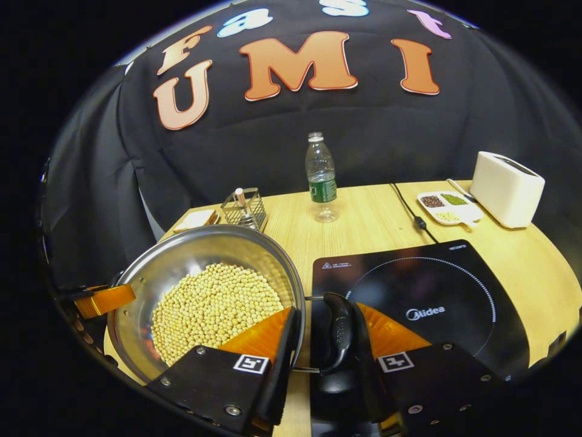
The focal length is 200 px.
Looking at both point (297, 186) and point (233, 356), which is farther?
point (297, 186)

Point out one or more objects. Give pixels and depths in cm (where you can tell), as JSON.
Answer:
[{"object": "water bottle", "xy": [321, 179]}, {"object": "pot", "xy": [198, 245], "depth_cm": 26.3}, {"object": "white toaster", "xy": [506, 190]}, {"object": "black induction cooktop", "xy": [429, 298], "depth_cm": 16.8}]

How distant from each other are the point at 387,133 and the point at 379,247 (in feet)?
1.445

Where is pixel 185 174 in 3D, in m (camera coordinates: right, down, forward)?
(-0.439, -0.203, 0.695)

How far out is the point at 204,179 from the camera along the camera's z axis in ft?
2.307

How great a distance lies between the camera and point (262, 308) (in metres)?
0.193

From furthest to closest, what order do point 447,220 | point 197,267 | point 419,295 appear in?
point 447,220 → point 197,267 → point 419,295

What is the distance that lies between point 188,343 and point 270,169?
61.1cm

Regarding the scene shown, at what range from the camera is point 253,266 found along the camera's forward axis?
239 mm

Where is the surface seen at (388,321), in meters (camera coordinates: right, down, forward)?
(0.059, 0.074, 0.094)

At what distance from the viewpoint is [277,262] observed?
0.195 metres

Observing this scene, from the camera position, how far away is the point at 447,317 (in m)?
0.136

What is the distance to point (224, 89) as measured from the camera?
482 millimetres

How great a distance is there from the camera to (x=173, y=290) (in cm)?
23.5

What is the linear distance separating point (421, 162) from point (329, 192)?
0.427 m

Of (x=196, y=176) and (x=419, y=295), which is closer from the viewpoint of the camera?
(x=419, y=295)

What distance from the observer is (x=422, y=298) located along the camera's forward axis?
0.564 feet

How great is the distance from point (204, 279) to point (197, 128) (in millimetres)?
609
